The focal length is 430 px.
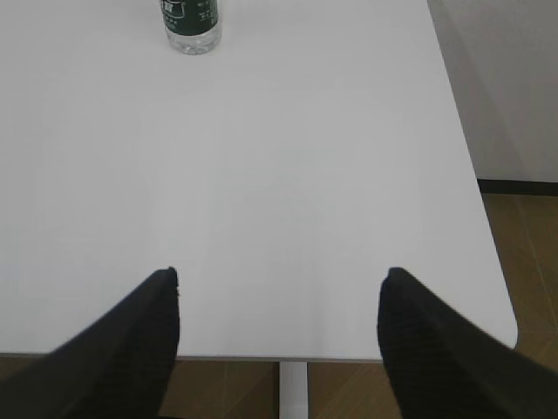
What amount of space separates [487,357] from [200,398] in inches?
37.23

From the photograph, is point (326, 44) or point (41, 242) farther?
point (326, 44)

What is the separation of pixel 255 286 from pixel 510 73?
75.5cm

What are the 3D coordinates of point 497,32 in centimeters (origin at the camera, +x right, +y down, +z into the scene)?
(38.1, -28.3, 76.0)

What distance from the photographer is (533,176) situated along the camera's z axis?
116.6 cm

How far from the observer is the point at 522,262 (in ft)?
3.890

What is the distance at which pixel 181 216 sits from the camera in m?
0.362

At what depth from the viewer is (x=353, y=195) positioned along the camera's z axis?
1.254ft

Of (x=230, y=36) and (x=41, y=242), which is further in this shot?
(x=230, y=36)

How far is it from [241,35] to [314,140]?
16.3 centimetres

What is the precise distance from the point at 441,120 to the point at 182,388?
2.558 ft

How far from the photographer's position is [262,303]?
327mm

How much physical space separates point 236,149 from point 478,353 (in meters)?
0.338

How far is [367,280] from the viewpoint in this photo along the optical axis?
340mm

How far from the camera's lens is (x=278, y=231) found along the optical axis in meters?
0.360

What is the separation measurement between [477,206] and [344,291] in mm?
148

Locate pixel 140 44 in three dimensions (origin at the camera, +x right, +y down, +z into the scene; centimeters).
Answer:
(-15.1, -16.1, 46.3)

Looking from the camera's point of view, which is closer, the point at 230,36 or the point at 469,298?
the point at 469,298

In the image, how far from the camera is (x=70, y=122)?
40.5 centimetres

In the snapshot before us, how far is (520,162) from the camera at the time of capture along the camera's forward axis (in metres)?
1.110

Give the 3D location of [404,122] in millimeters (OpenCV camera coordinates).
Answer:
(124, -71, 431)
